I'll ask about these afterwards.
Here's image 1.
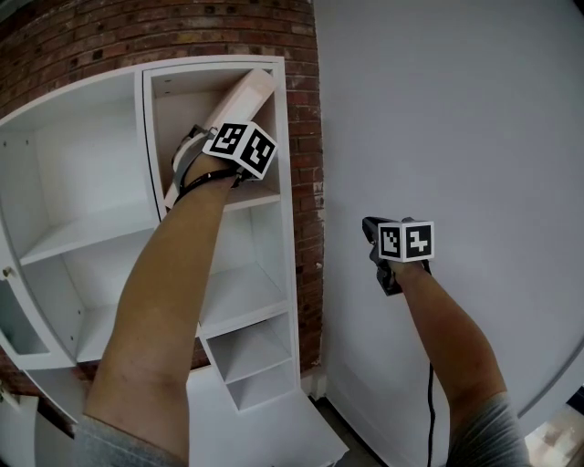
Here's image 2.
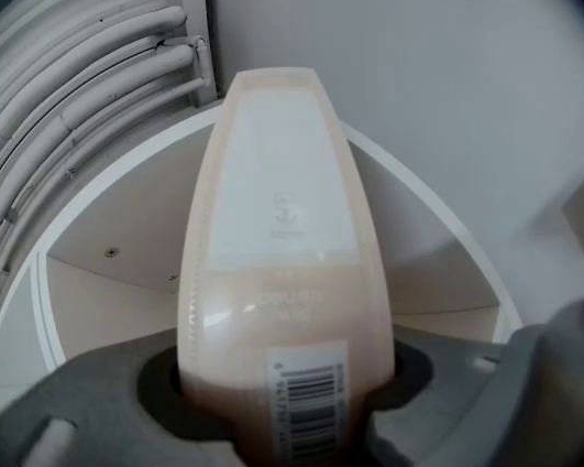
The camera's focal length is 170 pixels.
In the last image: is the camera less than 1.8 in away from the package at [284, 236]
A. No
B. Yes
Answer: A
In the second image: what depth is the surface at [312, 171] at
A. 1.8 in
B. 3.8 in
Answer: B
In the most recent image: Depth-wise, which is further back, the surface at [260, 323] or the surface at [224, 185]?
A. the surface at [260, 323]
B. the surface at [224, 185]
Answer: B
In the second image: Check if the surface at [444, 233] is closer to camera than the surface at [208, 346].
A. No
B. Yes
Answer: A
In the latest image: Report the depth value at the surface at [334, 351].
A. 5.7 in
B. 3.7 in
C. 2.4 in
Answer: C
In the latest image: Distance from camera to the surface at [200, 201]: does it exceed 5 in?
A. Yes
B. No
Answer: B
